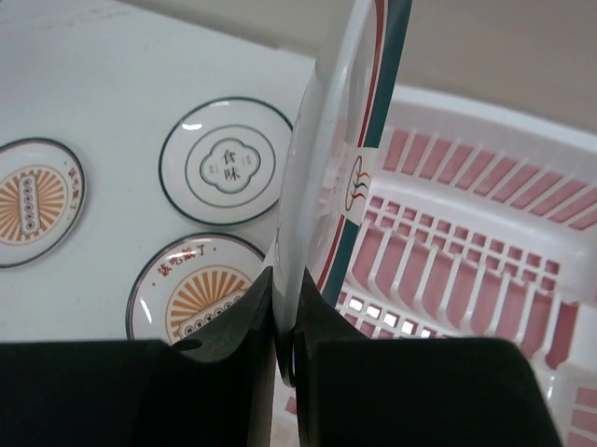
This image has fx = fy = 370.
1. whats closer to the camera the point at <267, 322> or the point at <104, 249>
That's the point at <267, 322>.
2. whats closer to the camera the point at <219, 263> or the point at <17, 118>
That's the point at <219, 263>.
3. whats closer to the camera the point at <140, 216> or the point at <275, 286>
That's the point at <275, 286>.
